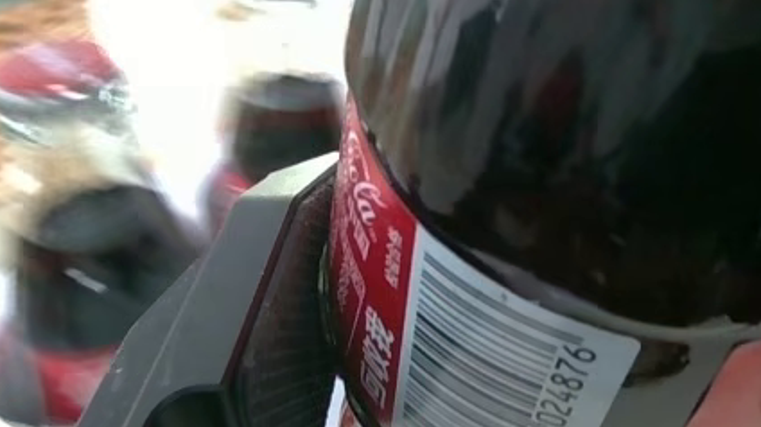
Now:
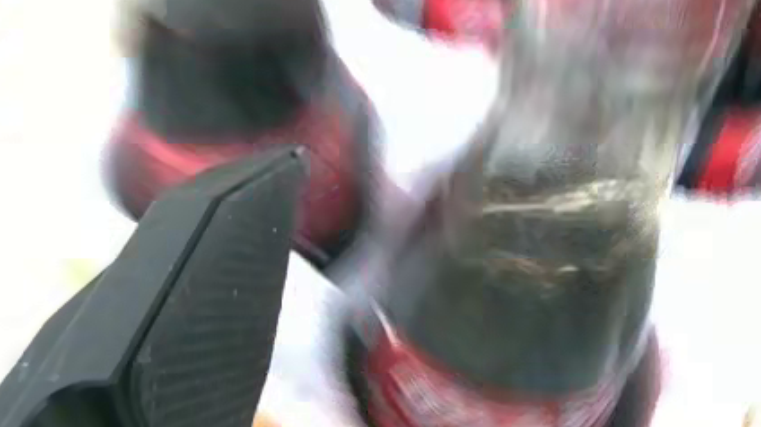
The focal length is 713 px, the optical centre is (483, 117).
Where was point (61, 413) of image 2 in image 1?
on the gripper
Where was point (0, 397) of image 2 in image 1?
on the gripper
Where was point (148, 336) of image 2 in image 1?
on the gripper
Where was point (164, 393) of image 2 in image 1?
on the gripper
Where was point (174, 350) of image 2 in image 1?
on the gripper
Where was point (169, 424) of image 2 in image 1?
on the gripper
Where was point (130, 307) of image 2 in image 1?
on the gripper
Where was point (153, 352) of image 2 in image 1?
on the gripper
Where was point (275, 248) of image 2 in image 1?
on the gripper
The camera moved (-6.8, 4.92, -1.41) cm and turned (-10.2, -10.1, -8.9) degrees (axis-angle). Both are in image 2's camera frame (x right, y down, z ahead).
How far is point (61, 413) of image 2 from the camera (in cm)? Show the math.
Match in image 1: it moves with the camera, so can't triangulate
Depth ≈ 5.5 cm
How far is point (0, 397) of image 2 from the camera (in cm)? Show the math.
Match in image 1: it moves with the camera, so can't triangulate
Depth ≈ 5.6 cm
